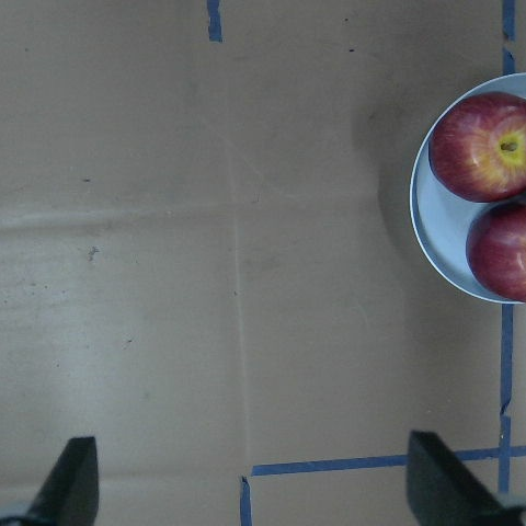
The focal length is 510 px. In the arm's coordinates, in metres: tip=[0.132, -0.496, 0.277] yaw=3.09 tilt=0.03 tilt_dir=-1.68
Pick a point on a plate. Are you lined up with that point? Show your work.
Plate: at (442, 216)
Spot straight below the gripper: (226, 305)
Offset right in the picture: about 0.179 m
Offset up in the picture: about 0.072 m
Picture right, in the arm's axes = (cos(yaw), sin(yaw)) = (cos(3.09), sin(3.09)) = (-0.999, 0.052)
Picture up, in the arm's axes = (-sin(yaw), cos(yaw)) = (-0.052, -0.999)
Move = offset right * picture right + offset up * picture up = 0.179 * (-0.999, 0.052) + 0.072 * (-0.052, -0.999) = (-0.183, -0.063) m
Target = tip + move = (0.132, -0.496) + (-0.183, -0.063) = (-0.051, -0.559) m
Distance to move = sqrt((-0.183)^2 + (-0.063)^2) = 0.194 m
Lined up (within 0.02 m)? 0.194 >= 0.02, so no
